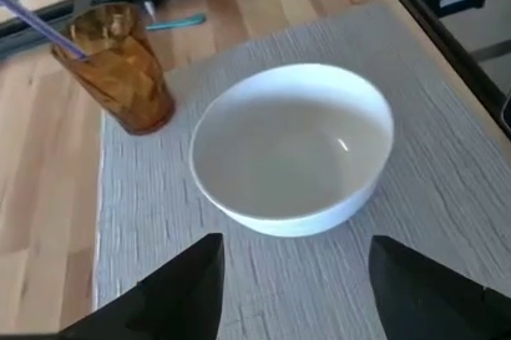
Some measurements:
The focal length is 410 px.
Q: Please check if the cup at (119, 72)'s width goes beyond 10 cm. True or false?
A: False.
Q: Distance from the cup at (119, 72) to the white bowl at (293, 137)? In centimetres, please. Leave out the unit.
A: 17.1
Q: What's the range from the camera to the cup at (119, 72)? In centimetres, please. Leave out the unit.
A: 36.9
